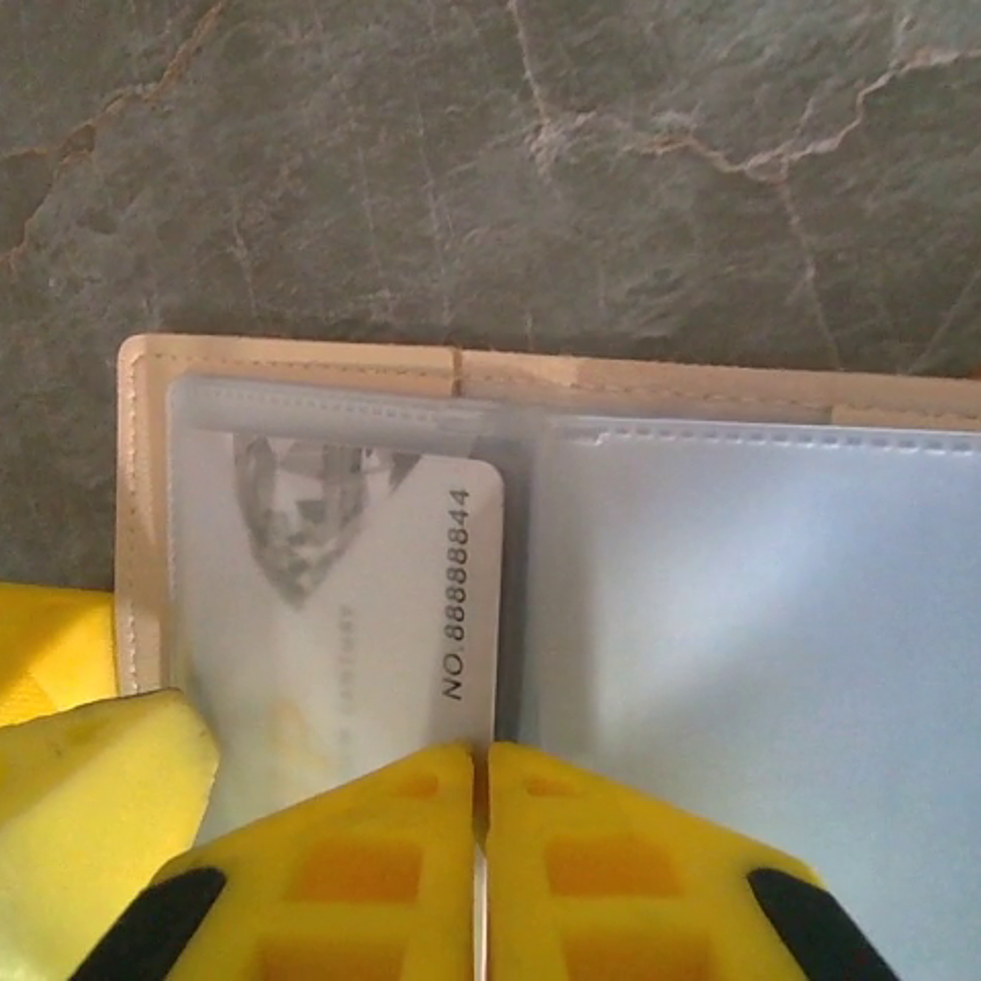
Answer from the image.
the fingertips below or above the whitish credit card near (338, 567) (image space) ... below
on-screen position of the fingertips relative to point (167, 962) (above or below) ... above
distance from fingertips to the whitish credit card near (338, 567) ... 3.2 centimetres
